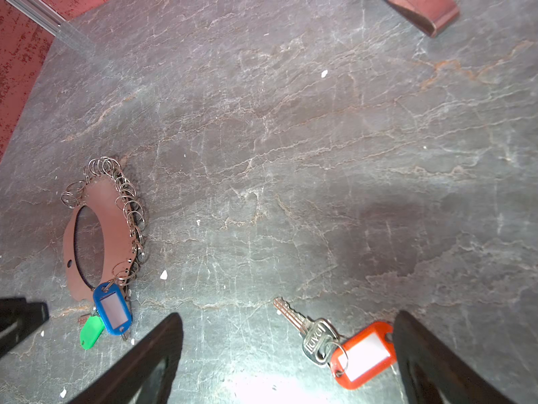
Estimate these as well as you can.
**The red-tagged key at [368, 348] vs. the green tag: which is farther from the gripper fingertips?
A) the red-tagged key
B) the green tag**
B) the green tag

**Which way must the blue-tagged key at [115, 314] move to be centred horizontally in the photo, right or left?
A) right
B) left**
A) right

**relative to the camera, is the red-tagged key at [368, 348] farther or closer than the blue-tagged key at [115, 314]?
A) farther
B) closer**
B) closer

